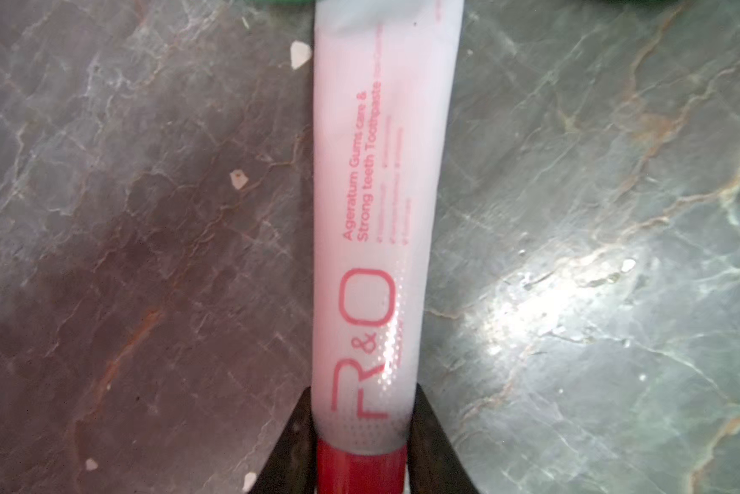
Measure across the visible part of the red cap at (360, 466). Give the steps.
True size ≈ 2.4 cm
Edges: (317, 466), (405, 466)
Size in pixels = 405 - 317 = 88 px
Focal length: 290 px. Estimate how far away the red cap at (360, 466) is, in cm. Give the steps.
Depth = focal length × true size / size in pixels = 290 × 2.4 / 88 = 7.9 cm
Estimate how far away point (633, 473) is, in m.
0.09
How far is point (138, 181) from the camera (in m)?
0.12
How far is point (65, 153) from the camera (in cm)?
12.3
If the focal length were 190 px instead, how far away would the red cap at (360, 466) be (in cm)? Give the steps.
Depth = focal length × true size / size in pixels = 190 × 2.4 / 88 = 5.2 cm
